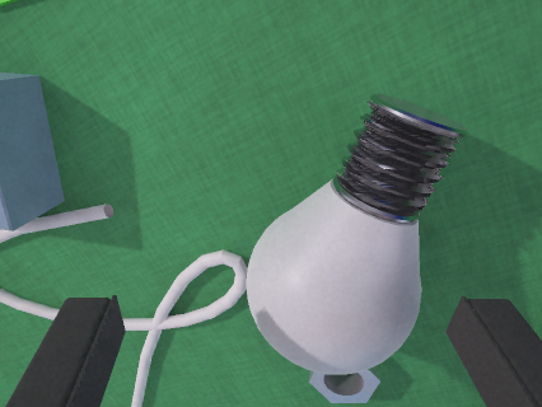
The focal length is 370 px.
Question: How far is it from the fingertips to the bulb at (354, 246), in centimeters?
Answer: approximately 2.4 centimeters

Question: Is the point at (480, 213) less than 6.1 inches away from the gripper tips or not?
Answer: yep

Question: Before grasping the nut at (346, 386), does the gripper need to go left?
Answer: nope

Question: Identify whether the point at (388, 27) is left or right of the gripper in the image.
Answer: right

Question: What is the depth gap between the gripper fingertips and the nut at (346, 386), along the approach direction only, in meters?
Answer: approximately 0.034 meters

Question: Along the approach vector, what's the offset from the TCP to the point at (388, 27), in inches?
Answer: approximately 2.4 inches

